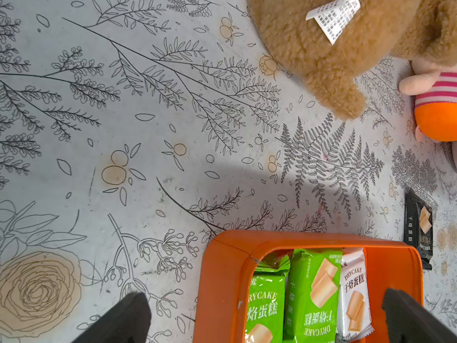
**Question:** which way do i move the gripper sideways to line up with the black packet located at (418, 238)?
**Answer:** Right

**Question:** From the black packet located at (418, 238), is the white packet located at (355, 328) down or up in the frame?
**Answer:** Down

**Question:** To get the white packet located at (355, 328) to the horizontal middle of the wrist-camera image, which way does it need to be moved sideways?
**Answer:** Left

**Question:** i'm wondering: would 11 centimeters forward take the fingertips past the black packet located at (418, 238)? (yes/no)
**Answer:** No

